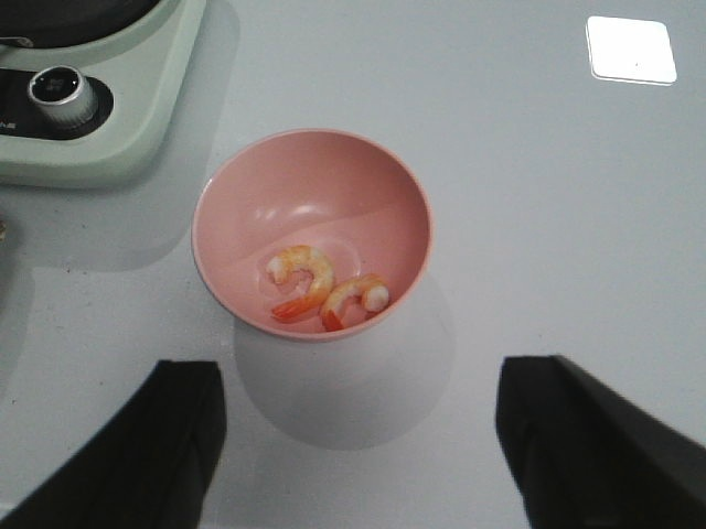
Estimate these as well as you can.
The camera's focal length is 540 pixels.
Work out how far the pink bowl is from the camera's viewpoint. Use inches. No need to be exact. -> 14 inches
Width of the pink bowl please. Use inches. No need to be exact. -> 5 inches
